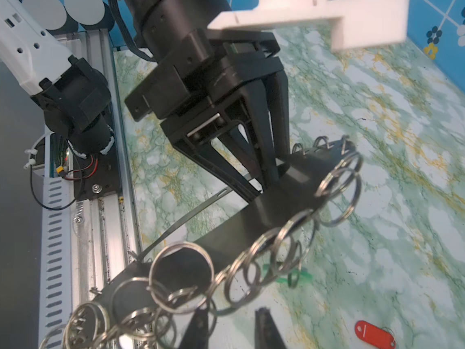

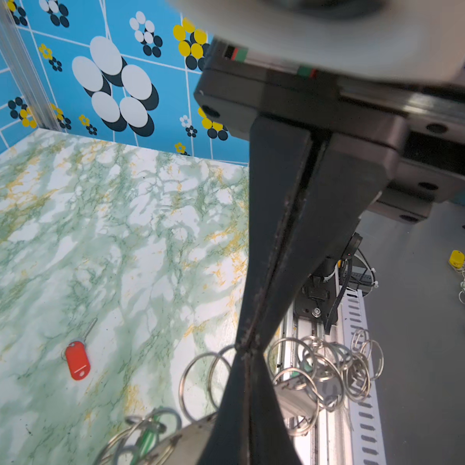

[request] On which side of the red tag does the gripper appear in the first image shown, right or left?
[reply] Left.
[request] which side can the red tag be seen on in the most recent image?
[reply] Left.
